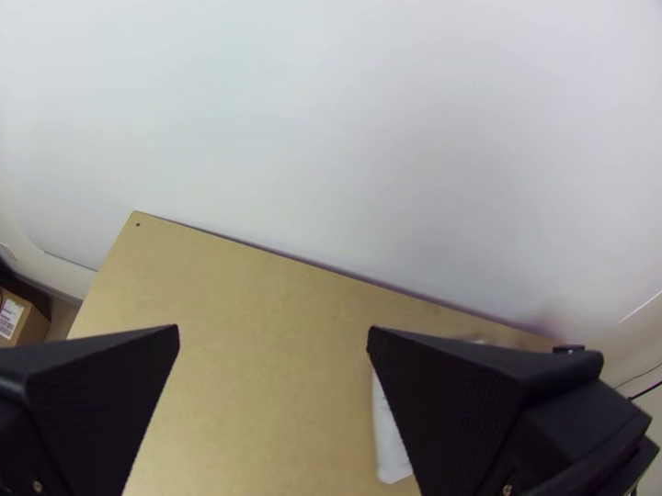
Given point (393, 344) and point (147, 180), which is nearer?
point (393, 344)

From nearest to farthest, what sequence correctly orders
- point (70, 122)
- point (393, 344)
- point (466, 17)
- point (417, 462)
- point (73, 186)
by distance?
point (417, 462) < point (393, 344) < point (466, 17) < point (70, 122) < point (73, 186)

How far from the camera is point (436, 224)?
0.47 metres

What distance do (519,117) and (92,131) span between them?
57.3cm

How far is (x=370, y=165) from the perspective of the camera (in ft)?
1.30

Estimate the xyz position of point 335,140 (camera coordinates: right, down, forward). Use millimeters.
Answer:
(8, -129, 367)

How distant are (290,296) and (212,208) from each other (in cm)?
18.8

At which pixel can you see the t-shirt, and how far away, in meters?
[389, 441], 0.418 meters

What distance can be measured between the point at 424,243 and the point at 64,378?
0.52 meters

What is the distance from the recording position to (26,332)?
0.74 meters

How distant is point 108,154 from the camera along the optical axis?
14.92 inches

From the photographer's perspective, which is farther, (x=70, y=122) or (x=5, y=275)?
(x=5, y=275)

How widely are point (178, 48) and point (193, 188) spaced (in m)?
0.22

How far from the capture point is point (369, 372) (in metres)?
0.49

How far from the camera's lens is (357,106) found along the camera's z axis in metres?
0.33

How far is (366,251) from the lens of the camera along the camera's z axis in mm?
539

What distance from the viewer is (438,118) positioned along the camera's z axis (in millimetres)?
332

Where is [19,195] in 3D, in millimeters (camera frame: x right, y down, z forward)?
(-686, -127, 447)
